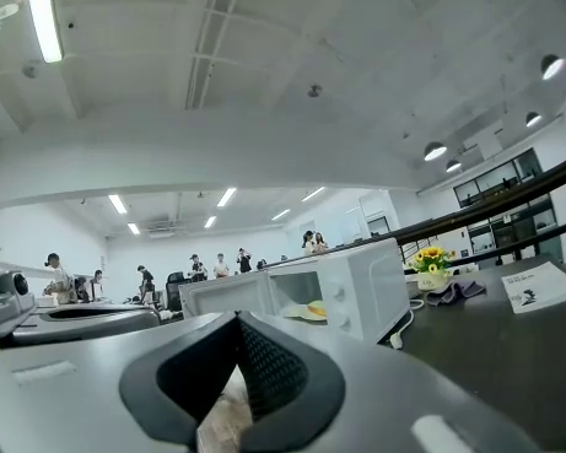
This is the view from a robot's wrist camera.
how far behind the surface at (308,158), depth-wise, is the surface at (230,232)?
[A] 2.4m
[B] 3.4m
A
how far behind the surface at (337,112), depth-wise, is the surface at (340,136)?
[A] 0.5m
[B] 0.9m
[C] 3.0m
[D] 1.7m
A
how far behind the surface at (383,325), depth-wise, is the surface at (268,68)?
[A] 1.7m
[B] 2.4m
A
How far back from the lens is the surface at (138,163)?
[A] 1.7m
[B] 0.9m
A
